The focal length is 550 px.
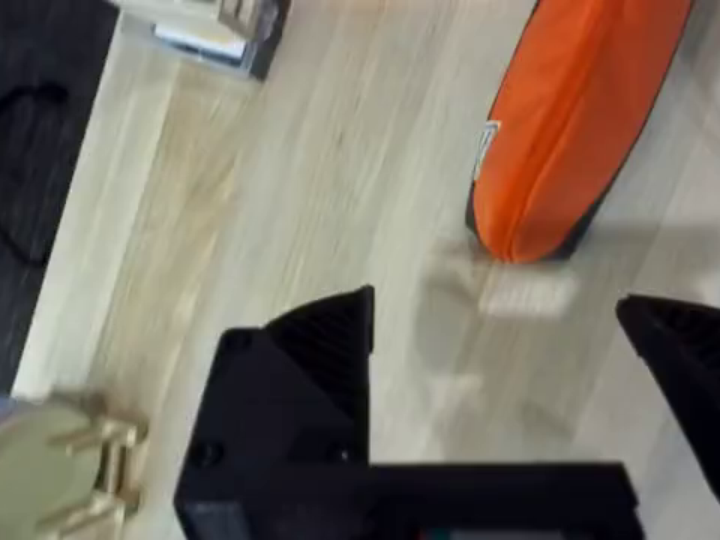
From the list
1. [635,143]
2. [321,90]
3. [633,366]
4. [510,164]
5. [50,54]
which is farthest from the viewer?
[50,54]

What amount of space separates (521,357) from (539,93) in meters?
0.18

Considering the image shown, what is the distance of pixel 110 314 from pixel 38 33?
1.77 metres

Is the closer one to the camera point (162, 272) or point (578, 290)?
point (578, 290)

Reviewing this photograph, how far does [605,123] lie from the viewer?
30.1 centimetres

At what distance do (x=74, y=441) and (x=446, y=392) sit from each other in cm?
31.7

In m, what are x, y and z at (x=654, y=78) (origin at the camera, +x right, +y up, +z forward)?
(0.171, 0.111, 0.313)

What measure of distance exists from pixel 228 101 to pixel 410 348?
264 mm

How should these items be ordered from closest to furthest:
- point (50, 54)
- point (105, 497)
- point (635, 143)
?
1. point (635, 143)
2. point (105, 497)
3. point (50, 54)

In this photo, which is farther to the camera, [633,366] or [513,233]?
[633,366]

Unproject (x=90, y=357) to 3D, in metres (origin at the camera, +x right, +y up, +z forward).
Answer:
(-0.258, -0.084, 0.530)

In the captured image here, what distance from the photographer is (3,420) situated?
43.7 centimetres

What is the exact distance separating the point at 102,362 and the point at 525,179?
1.400ft

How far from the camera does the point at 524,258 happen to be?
34.1 cm

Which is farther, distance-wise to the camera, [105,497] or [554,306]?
[105,497]

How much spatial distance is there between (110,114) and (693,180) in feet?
1.63

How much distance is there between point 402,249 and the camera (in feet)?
1.37

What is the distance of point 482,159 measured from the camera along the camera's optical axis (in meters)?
0.35

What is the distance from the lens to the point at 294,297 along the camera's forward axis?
449 millimetres

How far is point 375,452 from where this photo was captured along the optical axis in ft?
1.37

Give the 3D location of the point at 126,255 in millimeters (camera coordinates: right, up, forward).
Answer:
(-218, 13, 517)

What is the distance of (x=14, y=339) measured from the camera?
6.048ft

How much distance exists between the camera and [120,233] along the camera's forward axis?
520 mm
